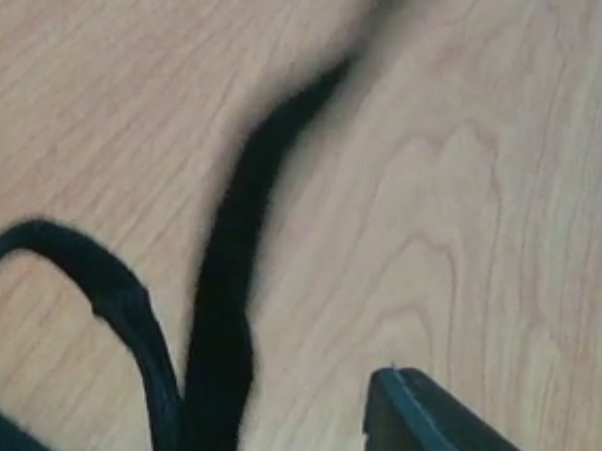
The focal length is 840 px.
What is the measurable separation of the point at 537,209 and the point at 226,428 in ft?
0.535

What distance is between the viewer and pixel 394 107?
30.3cm

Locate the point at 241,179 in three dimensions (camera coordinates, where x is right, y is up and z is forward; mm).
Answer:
(-18, 14, 250)

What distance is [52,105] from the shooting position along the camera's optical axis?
0.725 feet

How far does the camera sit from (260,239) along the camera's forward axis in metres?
0.246

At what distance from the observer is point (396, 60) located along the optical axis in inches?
12.40

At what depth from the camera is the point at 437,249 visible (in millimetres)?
288

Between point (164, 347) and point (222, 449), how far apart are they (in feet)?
0.094

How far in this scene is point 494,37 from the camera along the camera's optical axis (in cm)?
35.8

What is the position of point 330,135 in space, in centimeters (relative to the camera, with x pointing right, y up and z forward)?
(0.9, 3.0, 28.0)

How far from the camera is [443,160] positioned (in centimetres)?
30.8

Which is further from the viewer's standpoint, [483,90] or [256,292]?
[483,90]

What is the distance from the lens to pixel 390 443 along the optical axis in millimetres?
94

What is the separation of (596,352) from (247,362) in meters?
0.144

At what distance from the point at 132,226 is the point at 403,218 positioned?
99 mm

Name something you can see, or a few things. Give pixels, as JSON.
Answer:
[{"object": "taut lace strand", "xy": [224, 330]}]

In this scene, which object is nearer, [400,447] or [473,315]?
[400,447]

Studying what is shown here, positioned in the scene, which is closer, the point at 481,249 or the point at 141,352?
the point at 141,352
